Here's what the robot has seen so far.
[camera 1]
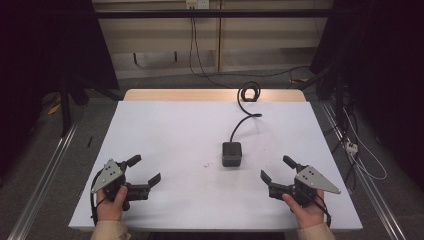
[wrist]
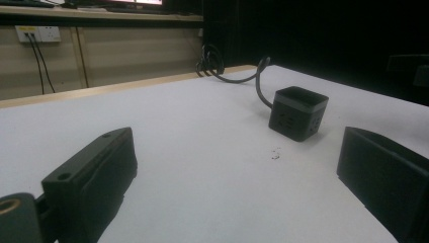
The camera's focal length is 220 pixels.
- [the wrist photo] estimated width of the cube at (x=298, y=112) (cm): 7.1
